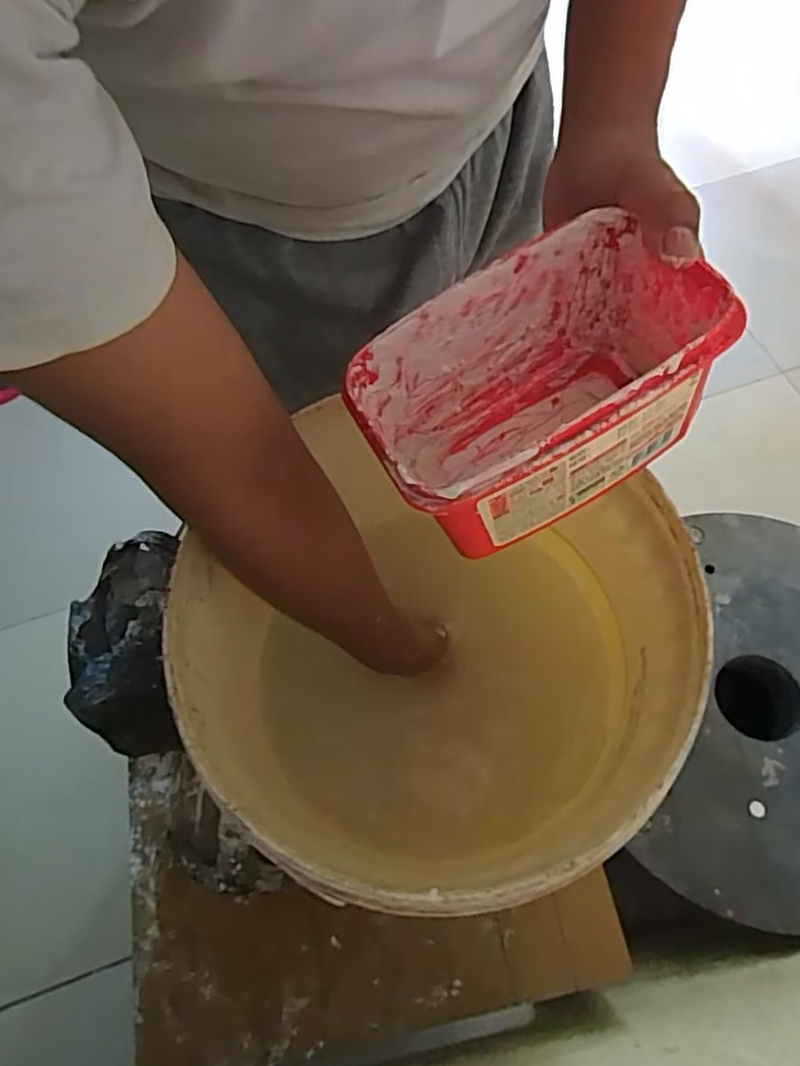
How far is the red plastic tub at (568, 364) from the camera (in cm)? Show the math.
Edges: (392, 480), (719, 272)
Actual size ≈ 18.6 cm
Size in the image = √((719 - 392)² + (480 - 272)²) = 388 px
Focal length ≈ 650 px
Distance = focal length · actual size / size in the image = 650 · 18.6 / 388 = 31.2 cm
